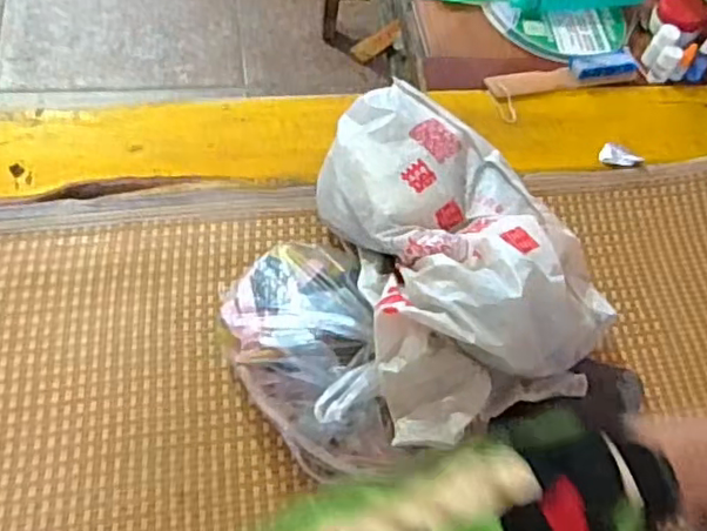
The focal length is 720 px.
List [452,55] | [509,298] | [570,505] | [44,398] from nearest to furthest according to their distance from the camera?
1. [570,505]
2. [509,298]
3. [44,398]
4. [452,55]

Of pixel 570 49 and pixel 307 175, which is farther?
pixel 570 49

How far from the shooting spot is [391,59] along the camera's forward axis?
3.897 ft

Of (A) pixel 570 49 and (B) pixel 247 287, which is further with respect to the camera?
(A) pixel 570 49

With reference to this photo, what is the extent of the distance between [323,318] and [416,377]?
10.7 cm

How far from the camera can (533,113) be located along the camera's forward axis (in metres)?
0.92

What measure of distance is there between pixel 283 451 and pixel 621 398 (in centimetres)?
33.3

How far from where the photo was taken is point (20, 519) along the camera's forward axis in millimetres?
633

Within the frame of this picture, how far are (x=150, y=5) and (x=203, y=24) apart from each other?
153mm

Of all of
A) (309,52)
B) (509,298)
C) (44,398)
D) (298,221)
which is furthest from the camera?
(309,52)

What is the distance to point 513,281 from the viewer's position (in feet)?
2.04

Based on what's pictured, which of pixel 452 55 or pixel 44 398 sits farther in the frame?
pixel 452 55

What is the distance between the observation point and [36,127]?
814 mm

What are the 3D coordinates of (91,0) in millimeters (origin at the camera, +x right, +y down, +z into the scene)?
(-696, -702, 1897)

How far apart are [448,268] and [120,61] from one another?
1.42m

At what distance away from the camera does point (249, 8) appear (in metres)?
1.96

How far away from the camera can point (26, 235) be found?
0.76m

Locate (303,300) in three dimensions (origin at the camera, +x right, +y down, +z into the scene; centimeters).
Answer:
(-4.8, 3.4, 69.3)

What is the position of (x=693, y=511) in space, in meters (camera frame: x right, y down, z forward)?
(0.142, 0.103, 0.298)

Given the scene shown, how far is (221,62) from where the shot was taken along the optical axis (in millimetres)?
1855

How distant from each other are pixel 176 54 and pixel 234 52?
0.15 metres

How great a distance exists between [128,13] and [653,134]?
145.4 cm

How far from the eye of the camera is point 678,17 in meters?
0.99
